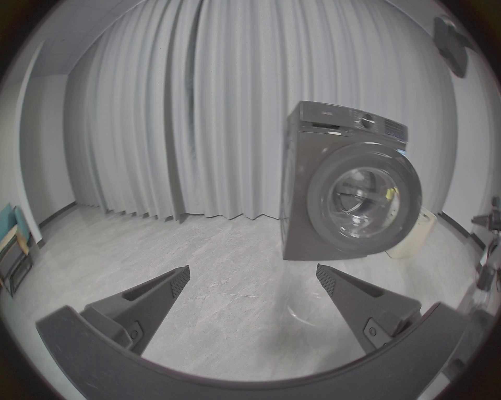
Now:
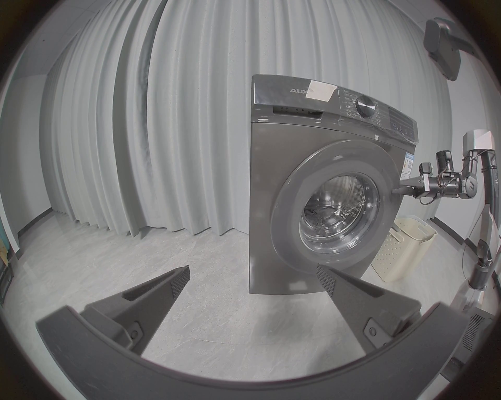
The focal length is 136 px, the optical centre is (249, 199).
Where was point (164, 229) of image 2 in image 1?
[201, 215]
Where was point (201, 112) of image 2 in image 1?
[242, 117]
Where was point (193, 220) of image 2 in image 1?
[230, 207]
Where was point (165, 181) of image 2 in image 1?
[207, 173]
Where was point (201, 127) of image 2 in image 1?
[242, 129]
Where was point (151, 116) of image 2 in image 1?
[197, 117]
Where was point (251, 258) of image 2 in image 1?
[291, 224]
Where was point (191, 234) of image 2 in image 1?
[227, 219]
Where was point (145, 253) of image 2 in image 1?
[187, 234]
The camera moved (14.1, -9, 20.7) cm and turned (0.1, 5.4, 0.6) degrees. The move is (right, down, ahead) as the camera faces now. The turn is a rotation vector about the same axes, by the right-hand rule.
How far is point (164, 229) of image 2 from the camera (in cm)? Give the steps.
In image 1: (201, 215)
Lens distortion: too large to triangulate
Depth by eye ≈ 105.6 cm
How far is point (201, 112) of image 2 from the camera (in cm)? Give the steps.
In image 1: (242, 117)
Lens distortion: too large to triangulate
Depth by eye ≈ 70.7 cm
